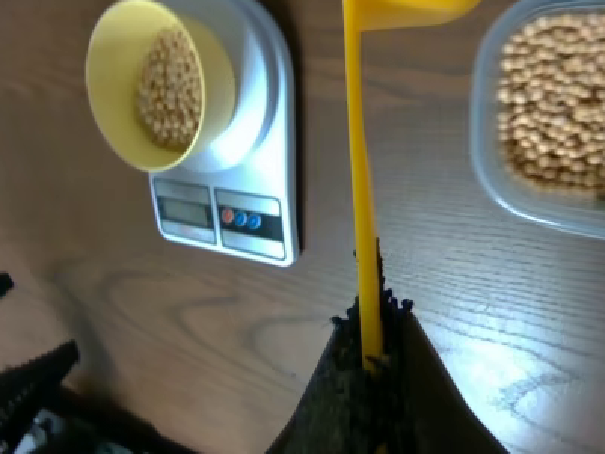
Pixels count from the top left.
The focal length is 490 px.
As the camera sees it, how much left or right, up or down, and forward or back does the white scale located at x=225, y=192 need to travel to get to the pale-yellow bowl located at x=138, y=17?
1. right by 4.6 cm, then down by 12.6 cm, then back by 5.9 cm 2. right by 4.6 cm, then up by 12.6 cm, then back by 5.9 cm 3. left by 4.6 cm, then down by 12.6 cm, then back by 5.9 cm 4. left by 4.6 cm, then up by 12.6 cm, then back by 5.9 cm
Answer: 4.
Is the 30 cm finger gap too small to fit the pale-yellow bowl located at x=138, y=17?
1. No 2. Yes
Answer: 1.
